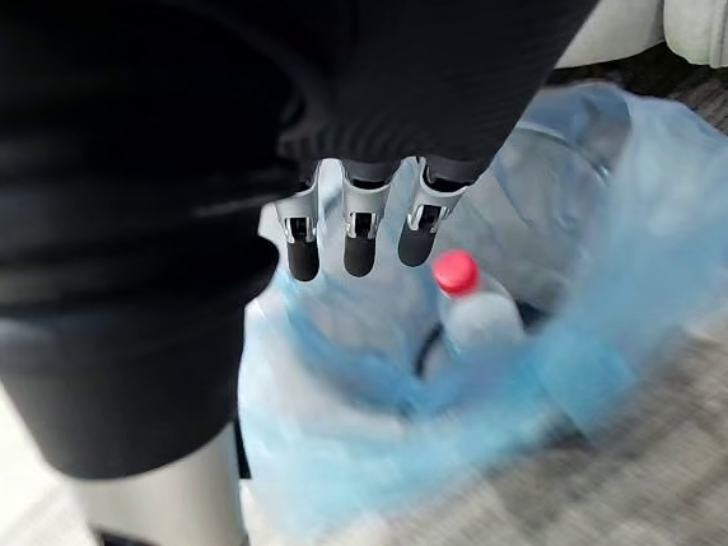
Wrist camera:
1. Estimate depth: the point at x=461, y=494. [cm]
37.0 centimetres
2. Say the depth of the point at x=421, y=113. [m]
0.071 metres
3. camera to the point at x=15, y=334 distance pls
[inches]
1.7 inches
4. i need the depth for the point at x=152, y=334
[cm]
4.8 centimetres
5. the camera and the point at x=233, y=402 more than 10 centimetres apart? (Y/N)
N
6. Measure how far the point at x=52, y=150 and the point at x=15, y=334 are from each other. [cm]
2.2 centimetres
